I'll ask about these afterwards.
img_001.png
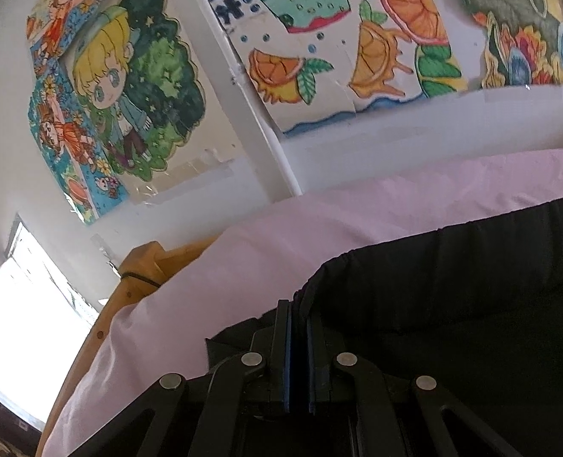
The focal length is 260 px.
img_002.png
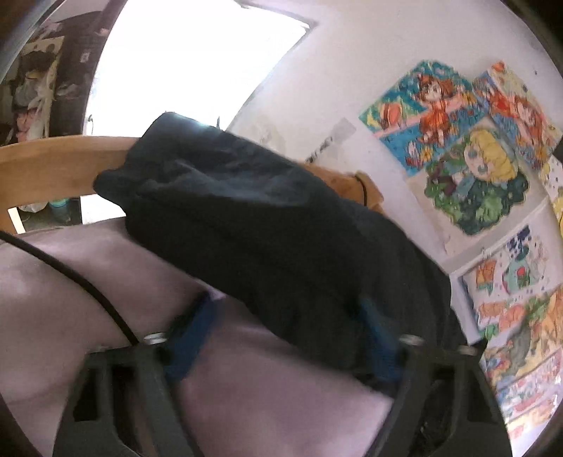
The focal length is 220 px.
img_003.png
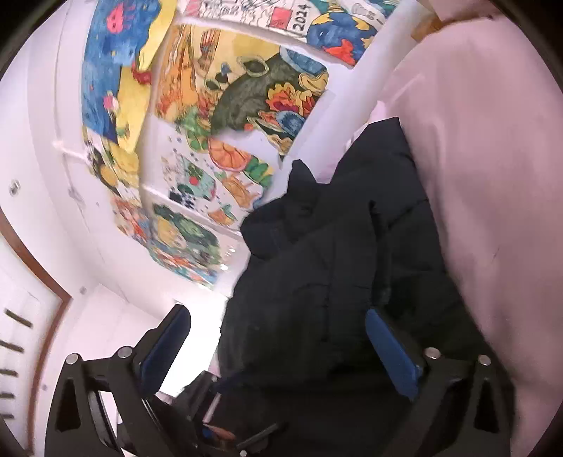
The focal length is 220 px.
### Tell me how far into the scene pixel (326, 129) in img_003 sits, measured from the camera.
The depth is 386mm.

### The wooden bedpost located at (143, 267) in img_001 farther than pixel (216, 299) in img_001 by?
Roughly 218mm.

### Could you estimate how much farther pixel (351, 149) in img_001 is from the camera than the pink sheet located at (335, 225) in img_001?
Close to 90mm.

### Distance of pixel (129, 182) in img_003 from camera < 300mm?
No.

